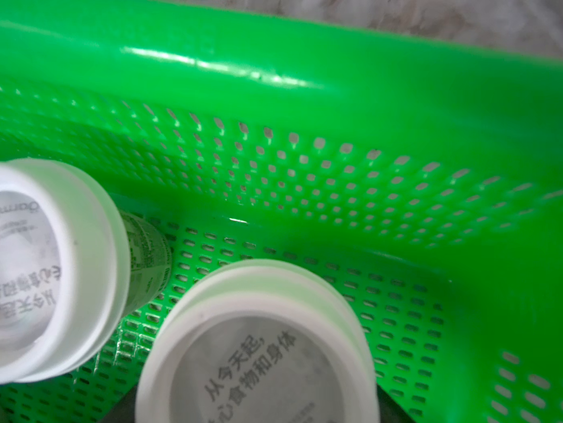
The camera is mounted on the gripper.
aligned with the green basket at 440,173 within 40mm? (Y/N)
N
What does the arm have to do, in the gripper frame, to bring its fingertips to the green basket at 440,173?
right by 48mm, up by 70mm, forward by 9mm
